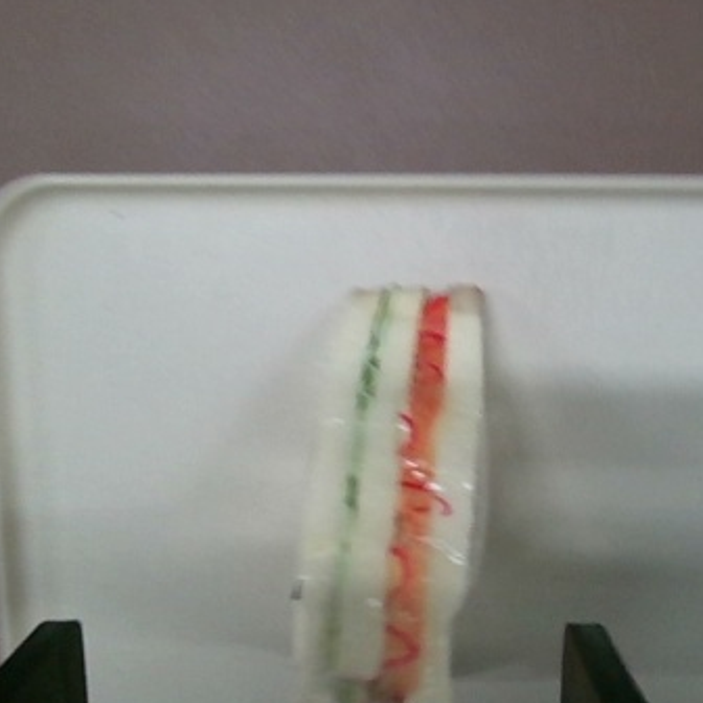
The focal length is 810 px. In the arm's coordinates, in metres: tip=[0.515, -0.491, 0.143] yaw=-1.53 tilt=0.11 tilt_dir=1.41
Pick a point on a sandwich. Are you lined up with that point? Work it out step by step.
Sandwich: pixel (398, 503)
Where the gripper would land: (374, 523)
Error right in the image ≈ 0.006 m
Error up in the image ≈ 0.004 m
Image right, in the arm's axes = (cos(yaw), sin(yaw)) = (cos(-1.53), sin(-1.53)) = (0.041, -0.999)
Image up, in the arm's axes = (-sin(yaw), cos(yaw)) = (0.999, 0.041)
Move = error right × image right + error up × image up = 0.006 × (0.041, -0.999) + 0.004 × (0.999, 0.041) = (0.004, -0.006) m
Goal = tip + move = (0.515, -0.491) + (0.004, -0.006) = (0.519, -0.497) m
Length of the move = √(0.004² + (-0.006)²) = 0.007 m
Lined up (within 0.02 m)? 0.007 < 0.02, so yes
